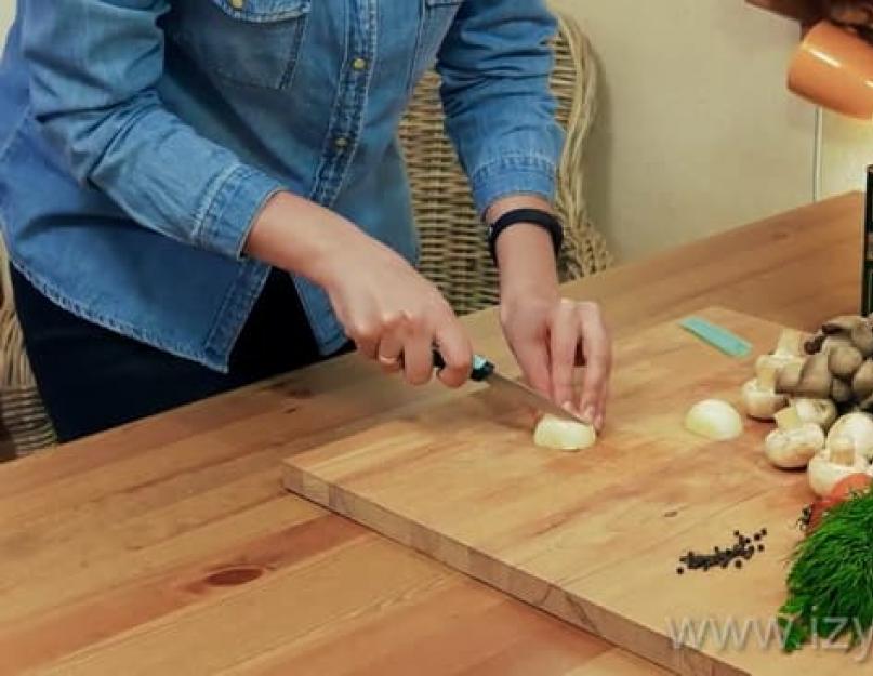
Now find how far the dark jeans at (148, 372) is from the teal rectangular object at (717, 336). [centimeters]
50.2
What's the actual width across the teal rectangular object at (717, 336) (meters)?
0.019
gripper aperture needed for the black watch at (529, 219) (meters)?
0.064
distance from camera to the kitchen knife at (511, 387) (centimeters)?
200.4
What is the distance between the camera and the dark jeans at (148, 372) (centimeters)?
216.7
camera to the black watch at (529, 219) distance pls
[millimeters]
2161
